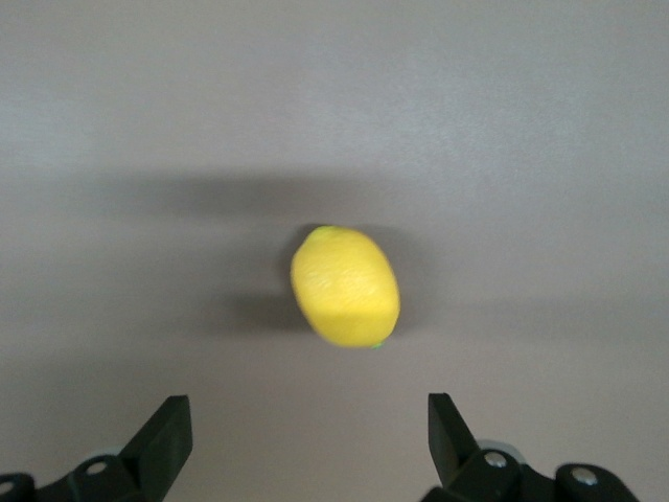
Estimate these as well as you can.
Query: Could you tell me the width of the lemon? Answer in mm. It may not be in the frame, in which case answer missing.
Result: 68 millimeters
